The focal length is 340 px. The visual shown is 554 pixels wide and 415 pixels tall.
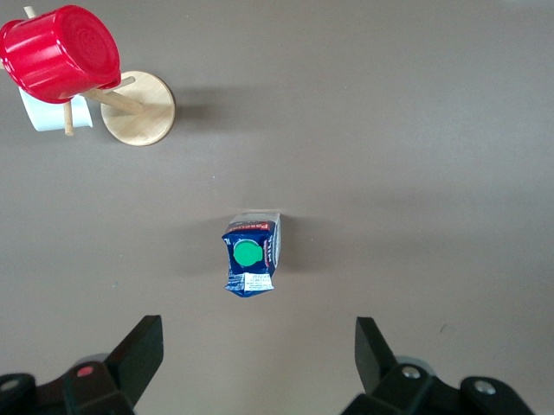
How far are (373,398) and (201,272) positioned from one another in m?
0.566

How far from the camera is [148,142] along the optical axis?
0.580m

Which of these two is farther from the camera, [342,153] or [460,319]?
[460,319]

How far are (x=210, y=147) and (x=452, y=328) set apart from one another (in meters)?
0.565

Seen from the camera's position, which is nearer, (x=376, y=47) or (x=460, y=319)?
(x=376, y=47)

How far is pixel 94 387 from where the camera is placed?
0.096 m

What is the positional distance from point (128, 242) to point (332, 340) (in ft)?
1.397

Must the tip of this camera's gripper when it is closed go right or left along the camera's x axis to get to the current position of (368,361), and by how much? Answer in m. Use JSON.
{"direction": "right", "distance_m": 0.044}

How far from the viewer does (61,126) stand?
1.494 feet

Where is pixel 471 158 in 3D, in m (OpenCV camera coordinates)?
(0.339, -0.093, 0.590)

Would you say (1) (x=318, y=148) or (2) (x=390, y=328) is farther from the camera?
(2) (x=390, y=328)

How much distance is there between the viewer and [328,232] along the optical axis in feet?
2.003

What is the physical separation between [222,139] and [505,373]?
0.701 meters

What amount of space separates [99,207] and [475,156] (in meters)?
0.681

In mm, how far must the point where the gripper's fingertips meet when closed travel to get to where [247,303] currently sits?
483

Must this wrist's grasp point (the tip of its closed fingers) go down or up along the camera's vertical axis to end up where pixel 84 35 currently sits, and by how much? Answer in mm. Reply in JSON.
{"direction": "up", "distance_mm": 219}

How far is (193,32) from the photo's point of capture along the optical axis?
56.3 centimetres

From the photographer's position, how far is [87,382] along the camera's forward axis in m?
0.099

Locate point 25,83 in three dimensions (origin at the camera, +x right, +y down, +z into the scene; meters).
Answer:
(-0.230, -0.116, 0.301)

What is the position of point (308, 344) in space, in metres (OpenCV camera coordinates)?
(0.055, 0.257, 0.643)

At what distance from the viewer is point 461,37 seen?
561 millimetres

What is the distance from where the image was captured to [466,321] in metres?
0.633

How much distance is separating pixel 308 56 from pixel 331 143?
15.1 cm

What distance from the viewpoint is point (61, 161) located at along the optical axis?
59.5 cm

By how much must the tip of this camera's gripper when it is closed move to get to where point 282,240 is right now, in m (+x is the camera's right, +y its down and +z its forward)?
(0.016, -0.008, 0.450)
